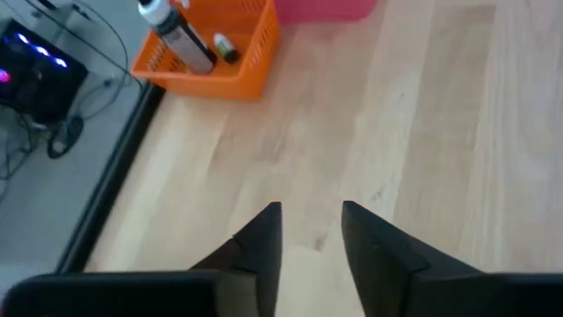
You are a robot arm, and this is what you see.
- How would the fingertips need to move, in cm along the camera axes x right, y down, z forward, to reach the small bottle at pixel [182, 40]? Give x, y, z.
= [-11.8, -14.8, 19.2]
